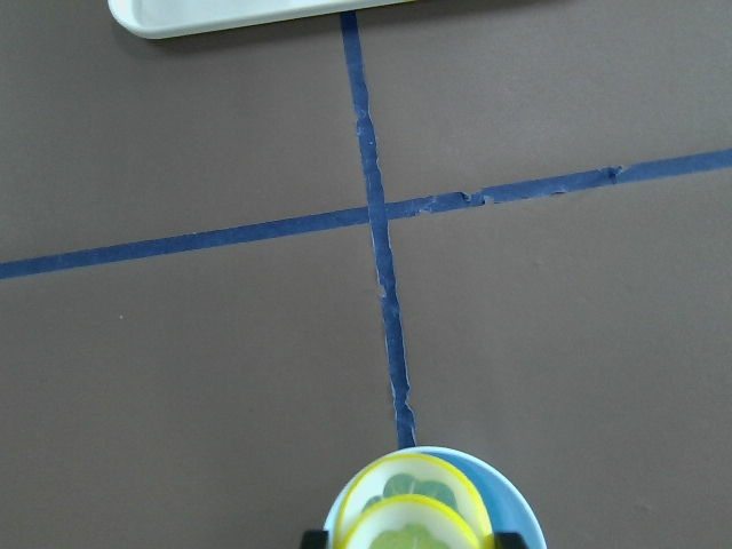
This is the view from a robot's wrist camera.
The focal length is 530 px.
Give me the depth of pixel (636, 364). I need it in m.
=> about 0.26 m
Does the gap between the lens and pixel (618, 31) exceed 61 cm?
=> no
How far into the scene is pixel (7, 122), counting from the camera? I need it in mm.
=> about 334 mm
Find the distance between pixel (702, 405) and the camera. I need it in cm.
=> about 26 cm
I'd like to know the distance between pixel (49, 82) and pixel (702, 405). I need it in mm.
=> about 418 mm
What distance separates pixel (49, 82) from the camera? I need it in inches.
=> about 13 in
